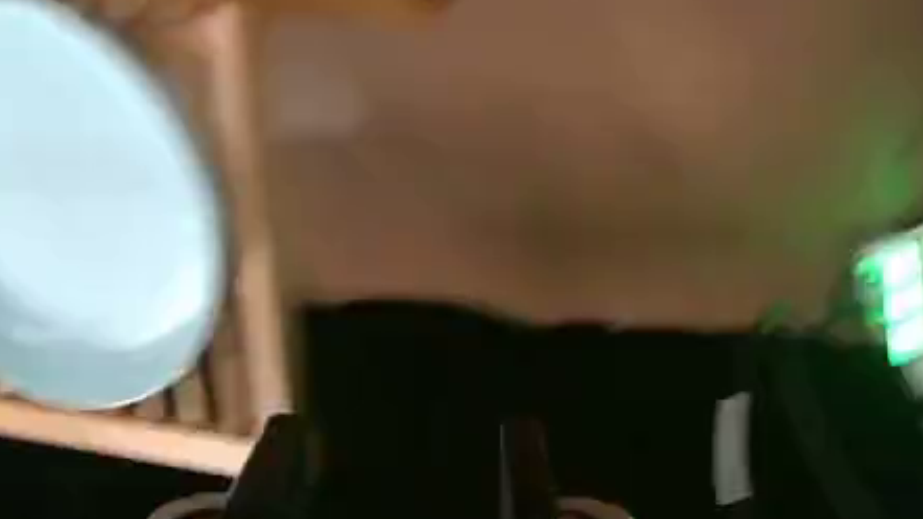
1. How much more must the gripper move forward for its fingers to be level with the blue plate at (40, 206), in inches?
Roughly 8.0 inches
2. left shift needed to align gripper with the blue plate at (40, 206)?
Yes
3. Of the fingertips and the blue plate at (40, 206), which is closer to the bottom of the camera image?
The fingertips
